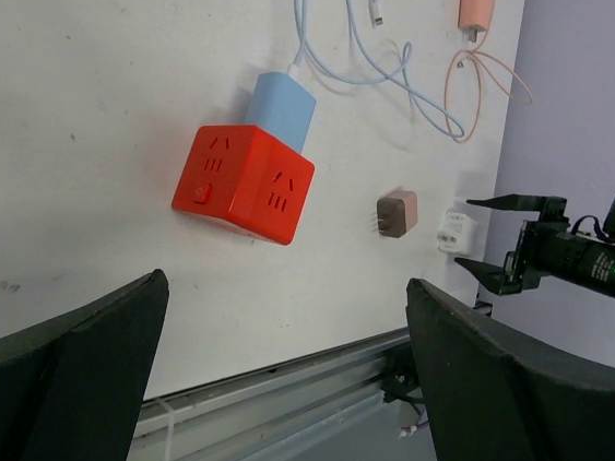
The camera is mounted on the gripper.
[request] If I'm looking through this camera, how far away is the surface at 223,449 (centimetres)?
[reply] 34.3
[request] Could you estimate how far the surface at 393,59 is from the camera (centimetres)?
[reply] 44.7
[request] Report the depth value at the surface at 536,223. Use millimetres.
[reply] 525
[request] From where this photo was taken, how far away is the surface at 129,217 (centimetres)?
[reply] 25.7
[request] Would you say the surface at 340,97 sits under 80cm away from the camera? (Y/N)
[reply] Y
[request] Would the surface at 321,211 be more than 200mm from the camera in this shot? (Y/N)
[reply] Y
